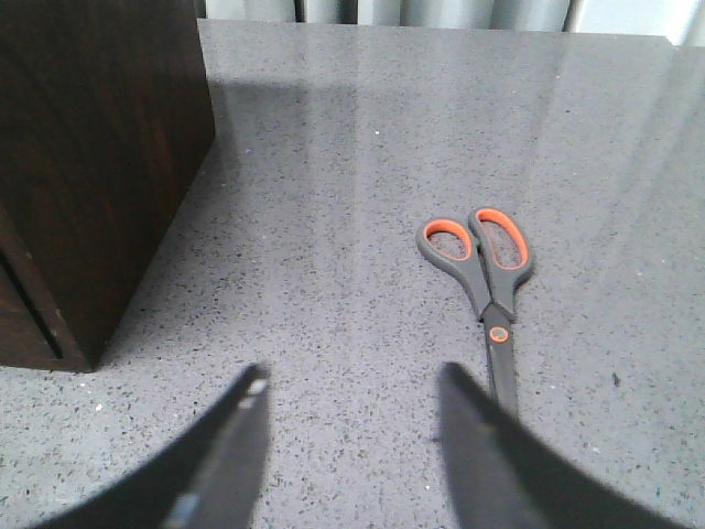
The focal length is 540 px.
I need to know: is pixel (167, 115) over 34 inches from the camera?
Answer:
no
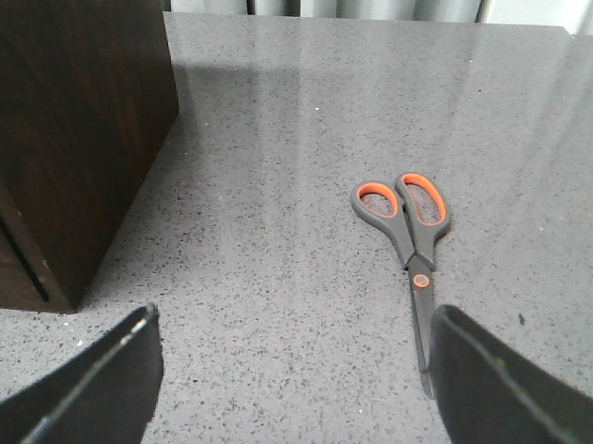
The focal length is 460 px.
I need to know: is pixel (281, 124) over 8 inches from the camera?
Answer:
yes
